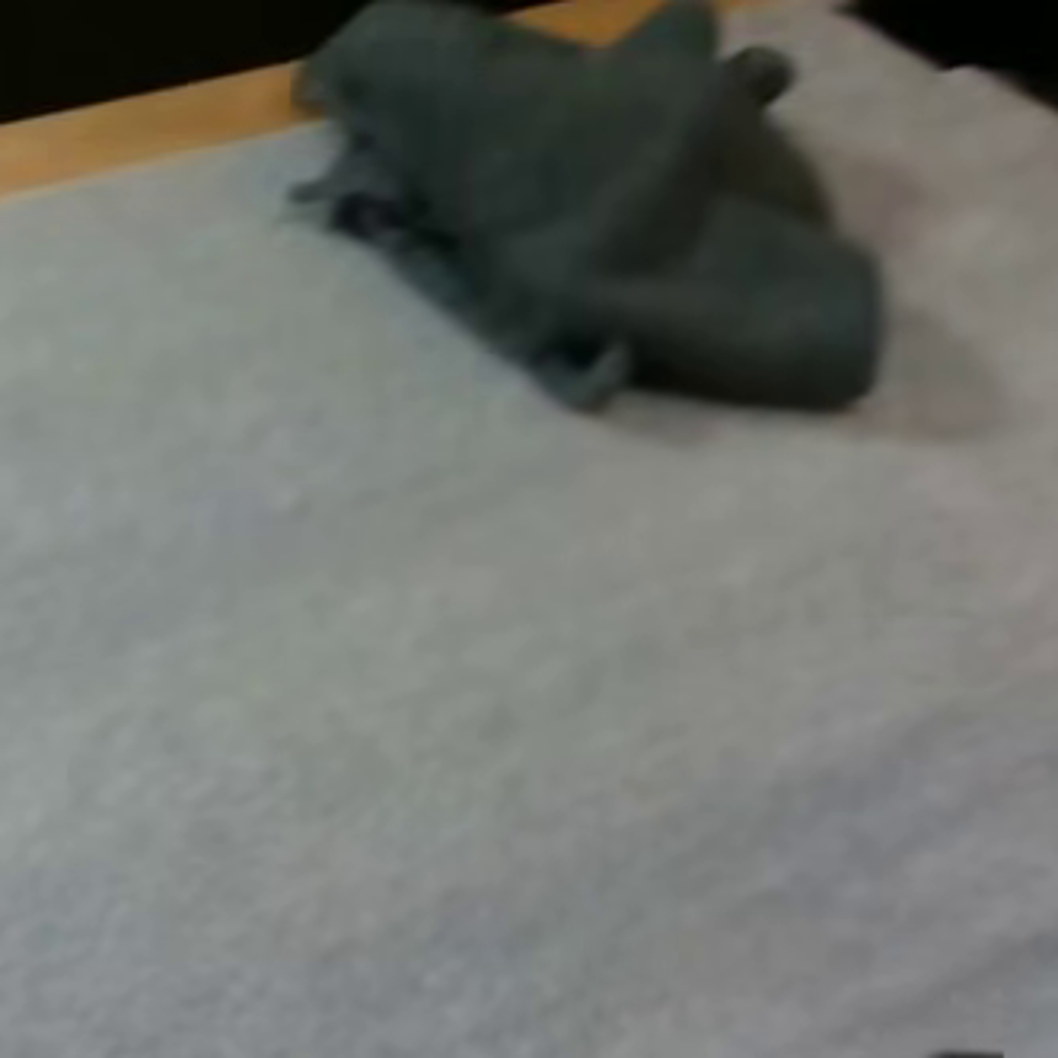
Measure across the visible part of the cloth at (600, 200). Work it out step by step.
Actual size ≈ 19.0 cm
Edges: (301, 200), (826, 200)
Apparent size = 826 − 301 = 525 px
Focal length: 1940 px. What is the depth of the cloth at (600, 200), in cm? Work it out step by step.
Distance = focal length × actual size / apparent size = 1940 × 19.0 / 525 = 70.2 cm
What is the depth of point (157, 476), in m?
0.602
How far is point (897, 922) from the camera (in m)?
0.485
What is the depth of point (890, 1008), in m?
0.466
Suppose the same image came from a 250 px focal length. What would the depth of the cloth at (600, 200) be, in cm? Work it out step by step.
Distance = focal length × actual size / apparent size = 250 × 19.0 / 525 = 9.0 cm
